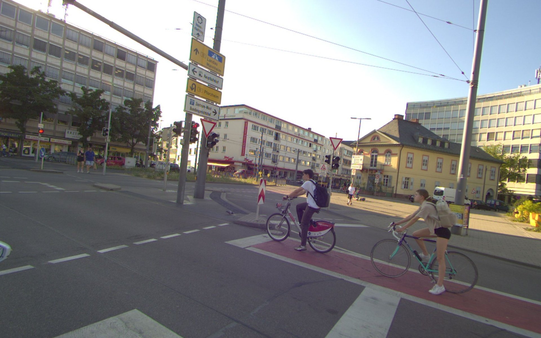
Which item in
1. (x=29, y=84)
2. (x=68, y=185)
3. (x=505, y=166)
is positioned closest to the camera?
(x=68, y=185)

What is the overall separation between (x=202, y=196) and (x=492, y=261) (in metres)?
11.4

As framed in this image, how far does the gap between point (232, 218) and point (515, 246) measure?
10.7 metres

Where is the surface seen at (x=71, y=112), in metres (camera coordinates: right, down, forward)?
(-27.09, -8.38, 37.55)

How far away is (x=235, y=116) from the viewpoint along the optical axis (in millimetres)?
63708

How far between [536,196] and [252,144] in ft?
204

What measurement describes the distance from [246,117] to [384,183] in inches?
1279

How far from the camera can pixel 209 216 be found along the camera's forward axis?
8874 millimetres

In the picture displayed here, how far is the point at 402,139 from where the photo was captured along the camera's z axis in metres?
49.0

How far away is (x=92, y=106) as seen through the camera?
39994 millimetres

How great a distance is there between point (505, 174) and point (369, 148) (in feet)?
115

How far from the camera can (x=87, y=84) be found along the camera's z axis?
44.2 meters

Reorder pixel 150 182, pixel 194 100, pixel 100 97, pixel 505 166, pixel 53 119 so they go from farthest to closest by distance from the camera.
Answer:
pixel 505 166
pixel 100 97
pixel 53 119
pixel 150 182
pixel 194 100

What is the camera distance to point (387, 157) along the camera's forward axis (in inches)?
1929

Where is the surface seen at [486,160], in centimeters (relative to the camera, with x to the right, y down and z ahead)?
(4175, -298, 5398)

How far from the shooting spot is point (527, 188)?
61.6 meters

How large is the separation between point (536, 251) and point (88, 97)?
54028 mm

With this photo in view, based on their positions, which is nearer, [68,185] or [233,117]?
[68,185]

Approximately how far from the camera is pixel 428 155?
163 ft

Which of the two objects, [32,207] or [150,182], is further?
[150,182]

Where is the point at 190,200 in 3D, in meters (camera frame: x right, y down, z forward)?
(-3.59, 1.03, 12.24)

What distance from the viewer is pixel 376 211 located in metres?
19.8

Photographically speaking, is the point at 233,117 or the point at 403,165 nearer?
the point at 403,165
